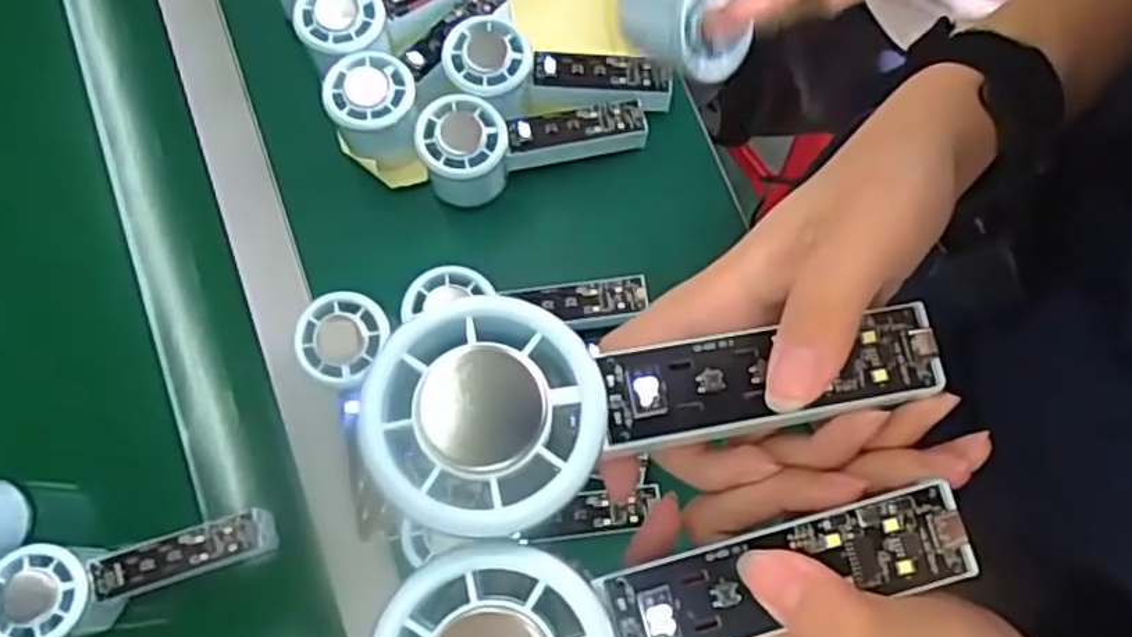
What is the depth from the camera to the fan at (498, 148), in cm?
55.4
